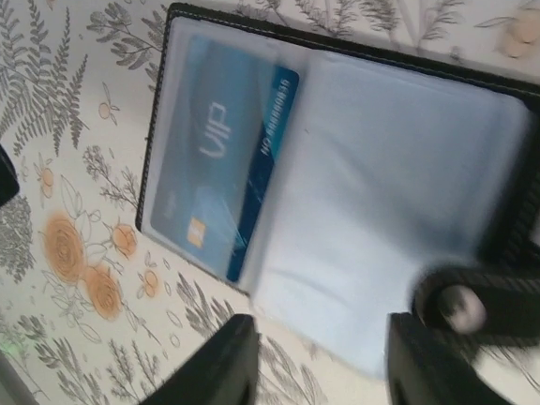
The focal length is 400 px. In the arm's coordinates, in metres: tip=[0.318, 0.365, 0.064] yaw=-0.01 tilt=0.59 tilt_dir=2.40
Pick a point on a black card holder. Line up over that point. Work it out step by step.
Black card holder: at (520, 277)
Where the gripper would land: (380, 292)
Gap right in the image ≈ 0.040 m
Gap up in the image ≈ 0.012 m
Image right, in the arm's axes = (cos(yaw), sin(yaw)) = (cos(-0.01), sin(-0.01)) = (1.000, -0.010)
Image up, in the arm's axes = (-sin(yaw), cos(yaw)) = (0.010, 1.000)
Move = gap right × image right + gap up × image up = 0.040 × (1.000, -0.010) + 0.012 × (0.010, 1.000) = (0.040, 0.012) m
New position = tip + move = (0.318, 0.365) + (0.040, 0.012) = (0.358, 0.377) m
Distance to move = √(0.040² + 0.012²) = 0.042 m
Lined up before the move (within 0.02 m)? 0.042 ≥ 0.02, so no
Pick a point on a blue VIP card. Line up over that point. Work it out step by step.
Blue VIP card: at (236, 94)
Where the gripper would land: (380, 292)
Gap right in the image ≈ -0.055 m
Gap up in the image ≈ 0.066 m
Image right, in the arm's axes = (cos(yaw), sin(yaw)) = (cos(-0.01), sin(-0.01)) = (1.000, -0.010)
Image up, in the arm's axes = (-sin(yaw), cos(yaw)) = (0.010, 1.000)
Move = gap right × image right + gap up × image up = -0.055 × (1.000, -0.010) + 0.066 × (0.010, 1.000) = (-0.054, 0.067) m
New position = tip + move = (0.318, 0.365) + (-0.054, 0.067) = (0.264, 0.432) m
Distance to move = √((-0.054)² + 0.067²) = 0.086 m
Lined up before the move (within 0.02 m)? 0.086 ≥ 0.02, so no
